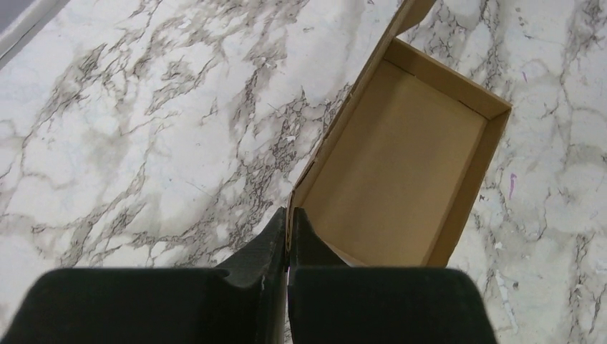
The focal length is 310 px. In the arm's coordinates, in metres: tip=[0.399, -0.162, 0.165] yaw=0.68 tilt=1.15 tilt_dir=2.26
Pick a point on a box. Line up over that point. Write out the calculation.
Box: at (389, 184)
Spot straight below the gripper: (301, 239)
Error right in the image ≈ 0.084 m
Error up in the image ≈ 0.050 m
Image right, in the arm's axes = (cos(yaw), sin(yaw)) = (cos(0.68), sin(0.68)) = (0.778, 0.629)
Image up, in the arm's axes = (-sin(yaw), cos(yaw)) = (-0.629, 0.778)
Move = error right × image right + error up × image up = 0.084 × (0.778, 0.629) + 0.050 × (-0.629, 0.778) = (0.034, 0.092) m
Target = tip + move = (0.399, -0.162) + (0.034, 0.092) = (0.433, -0.070) m
Length of the move = √(0.034² + 0.092²) = 0.098 m
Already lined up (within 0.02 m)? 0.098 ≥ 0.02, so no
